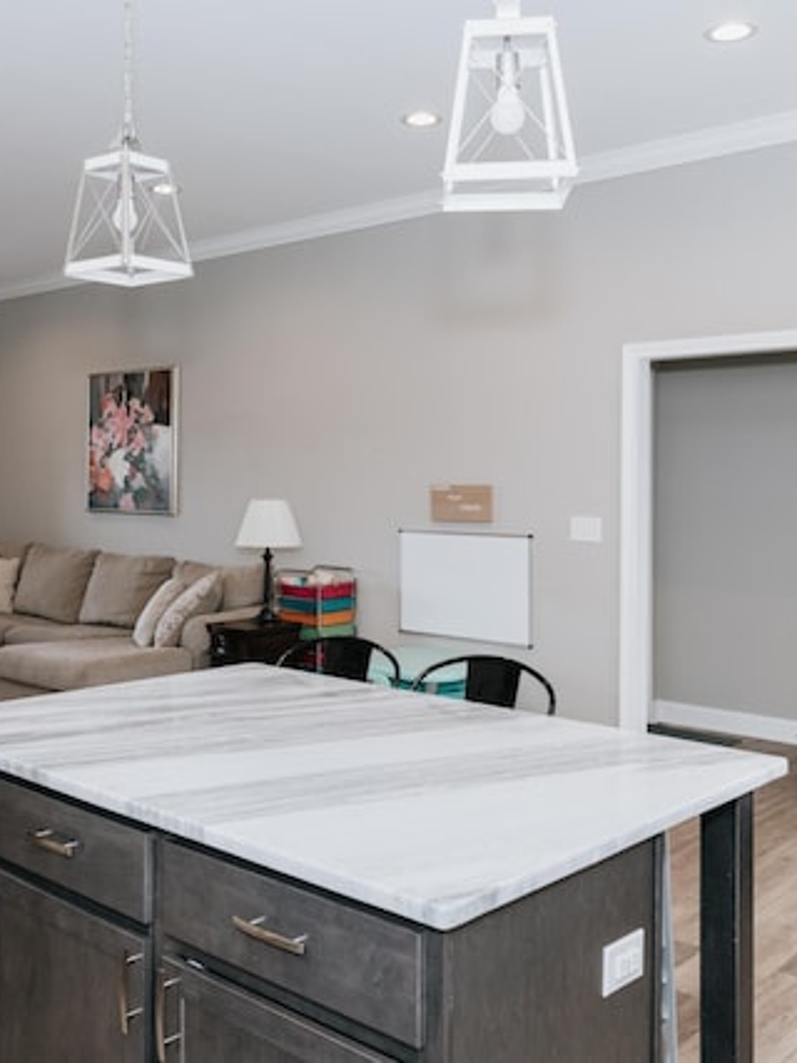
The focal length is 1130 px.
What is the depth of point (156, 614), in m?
6.312
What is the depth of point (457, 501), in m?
5.627
